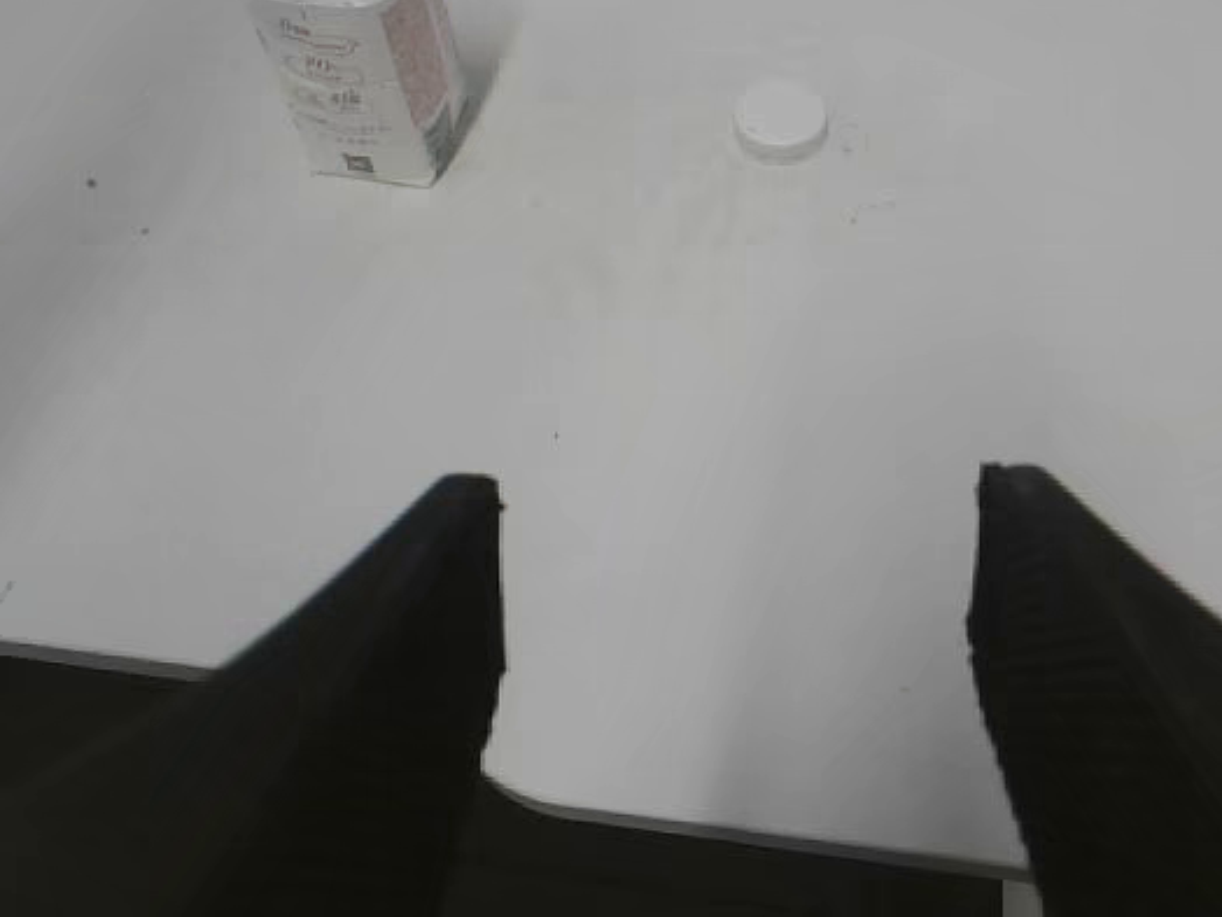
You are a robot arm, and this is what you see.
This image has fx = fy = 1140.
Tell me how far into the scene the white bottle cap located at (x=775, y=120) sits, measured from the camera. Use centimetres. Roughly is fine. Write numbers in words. Forty-eight centimetres
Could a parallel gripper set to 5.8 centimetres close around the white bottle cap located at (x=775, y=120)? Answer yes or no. Yes
